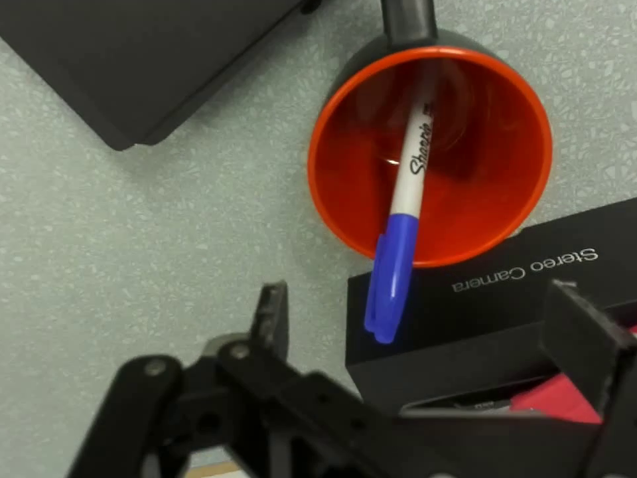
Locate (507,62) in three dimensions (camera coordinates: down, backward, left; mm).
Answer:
(-87, -239, -93)

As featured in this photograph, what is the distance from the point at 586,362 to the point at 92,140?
0.879 feet

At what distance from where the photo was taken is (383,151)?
0.256 metres

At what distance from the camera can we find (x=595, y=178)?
0.268 metres

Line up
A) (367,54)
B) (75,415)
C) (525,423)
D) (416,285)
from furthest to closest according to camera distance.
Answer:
(75,415)
(416,285)
(367,54)
(525,423)

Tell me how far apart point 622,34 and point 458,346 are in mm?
166

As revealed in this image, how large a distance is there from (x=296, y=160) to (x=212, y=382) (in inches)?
7.22

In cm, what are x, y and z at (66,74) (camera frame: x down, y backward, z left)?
(-6.5, -19.4, 10.0)

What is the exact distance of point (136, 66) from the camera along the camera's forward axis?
0.195 meters

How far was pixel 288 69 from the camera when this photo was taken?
250 mm

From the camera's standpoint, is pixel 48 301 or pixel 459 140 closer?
pixel 459 140

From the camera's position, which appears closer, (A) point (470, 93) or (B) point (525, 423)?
(B) point (525, 423)

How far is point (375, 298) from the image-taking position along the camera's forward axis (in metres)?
0.188

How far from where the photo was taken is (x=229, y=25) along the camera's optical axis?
194 mm

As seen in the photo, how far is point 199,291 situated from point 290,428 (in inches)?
10.30

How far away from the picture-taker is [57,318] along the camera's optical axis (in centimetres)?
36.6

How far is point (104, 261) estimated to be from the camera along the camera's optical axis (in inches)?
13.06

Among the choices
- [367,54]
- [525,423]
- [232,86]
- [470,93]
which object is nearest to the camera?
[525,423]

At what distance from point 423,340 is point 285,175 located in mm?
120

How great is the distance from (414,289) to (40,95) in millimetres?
235

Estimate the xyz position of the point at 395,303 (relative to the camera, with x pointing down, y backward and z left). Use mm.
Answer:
(24, -183, -29)

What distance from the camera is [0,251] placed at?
0.333m

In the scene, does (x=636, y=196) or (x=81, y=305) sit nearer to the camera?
(x=636, y=196)
